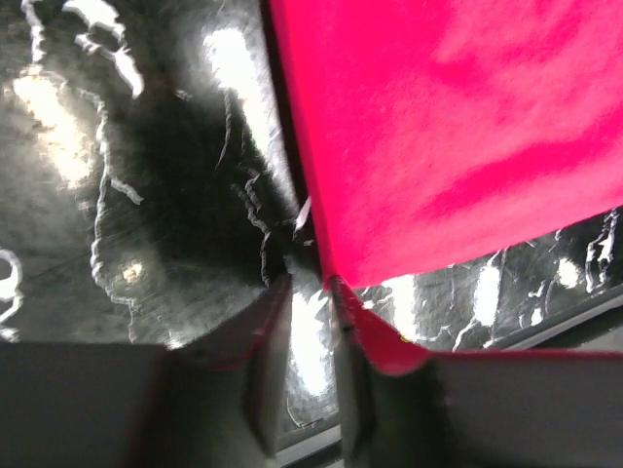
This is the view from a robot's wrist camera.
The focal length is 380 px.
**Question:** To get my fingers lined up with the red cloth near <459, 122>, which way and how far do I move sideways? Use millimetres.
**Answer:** 56 millimetres right

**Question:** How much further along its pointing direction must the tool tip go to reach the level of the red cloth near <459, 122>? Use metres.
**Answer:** 0.040 metres

